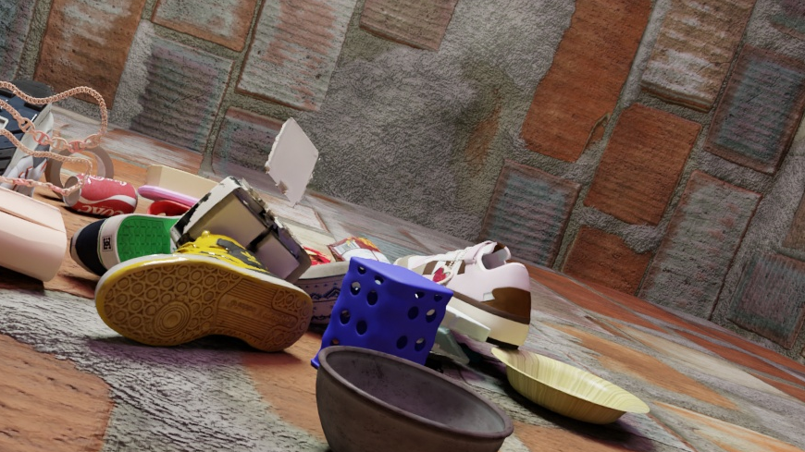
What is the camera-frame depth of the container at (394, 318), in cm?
81.1
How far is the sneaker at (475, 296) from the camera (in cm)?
115.3
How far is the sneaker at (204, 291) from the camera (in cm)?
78.4
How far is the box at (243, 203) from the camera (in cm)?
91.0
